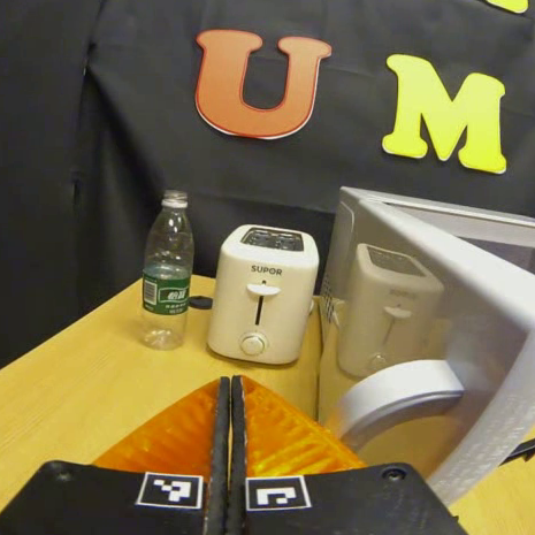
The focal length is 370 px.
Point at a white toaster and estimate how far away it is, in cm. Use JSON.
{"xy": [270, 255], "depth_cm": 39.9}
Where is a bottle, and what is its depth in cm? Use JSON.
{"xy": [168, 244], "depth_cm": 41.3}
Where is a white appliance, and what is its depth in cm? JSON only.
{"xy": [438, 413], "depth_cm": 10.1}
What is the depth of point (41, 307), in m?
0.725
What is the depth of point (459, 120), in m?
0.736
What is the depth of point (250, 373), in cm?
38.8
